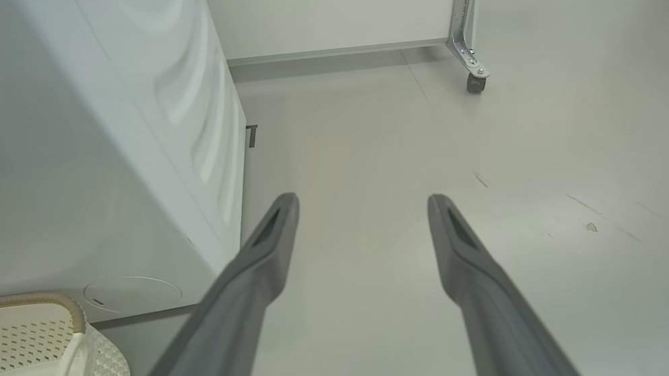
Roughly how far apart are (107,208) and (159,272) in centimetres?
11.6

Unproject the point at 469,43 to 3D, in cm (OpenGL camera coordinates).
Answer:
(35.8, 38.6, -85.0)

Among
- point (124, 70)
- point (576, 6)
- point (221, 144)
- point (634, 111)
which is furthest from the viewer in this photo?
point (576, 6)

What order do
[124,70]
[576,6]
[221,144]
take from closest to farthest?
[124,70], [221,144], [576,6]

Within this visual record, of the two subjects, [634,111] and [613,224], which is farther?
[634,111]

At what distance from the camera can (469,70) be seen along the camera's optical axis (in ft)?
2.51

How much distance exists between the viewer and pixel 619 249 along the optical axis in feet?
1.60

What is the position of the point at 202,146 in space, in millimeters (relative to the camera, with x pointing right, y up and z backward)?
(-166, 52, -423)

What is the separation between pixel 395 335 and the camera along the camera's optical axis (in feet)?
1.42

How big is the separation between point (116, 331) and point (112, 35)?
0.39 m

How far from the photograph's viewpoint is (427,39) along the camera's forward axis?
83.2cm

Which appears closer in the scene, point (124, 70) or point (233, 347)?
point (233, 347)

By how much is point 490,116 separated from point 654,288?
0.43 m

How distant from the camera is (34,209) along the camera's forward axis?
0.28m

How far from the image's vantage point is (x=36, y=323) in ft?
1.22

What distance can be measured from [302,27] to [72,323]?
697 millimetres

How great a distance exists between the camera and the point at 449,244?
89 mm

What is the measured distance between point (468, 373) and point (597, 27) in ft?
3.77

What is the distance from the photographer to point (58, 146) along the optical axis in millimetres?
236

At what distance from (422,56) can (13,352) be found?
3.288ft

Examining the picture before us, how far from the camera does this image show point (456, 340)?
42.2 cm

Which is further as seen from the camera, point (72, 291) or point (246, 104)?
point (246, 104)

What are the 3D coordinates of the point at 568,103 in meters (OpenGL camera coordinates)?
(0.545, 0.195, -0.733)
